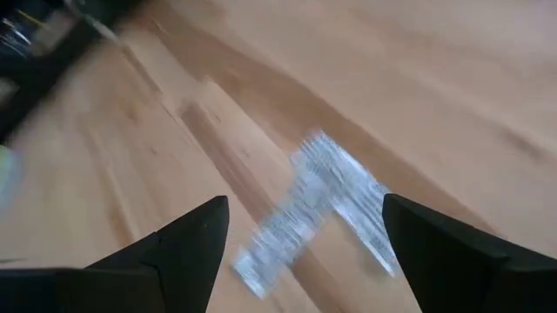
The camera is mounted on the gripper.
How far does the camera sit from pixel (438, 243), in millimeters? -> 75 mm.
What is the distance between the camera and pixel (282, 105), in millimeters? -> 206 mm.
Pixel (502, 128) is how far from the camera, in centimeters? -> 14.0 cm.
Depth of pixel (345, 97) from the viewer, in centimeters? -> 18.5 cm.
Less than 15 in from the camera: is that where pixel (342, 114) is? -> Yes.
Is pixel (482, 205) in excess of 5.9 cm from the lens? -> Yes.
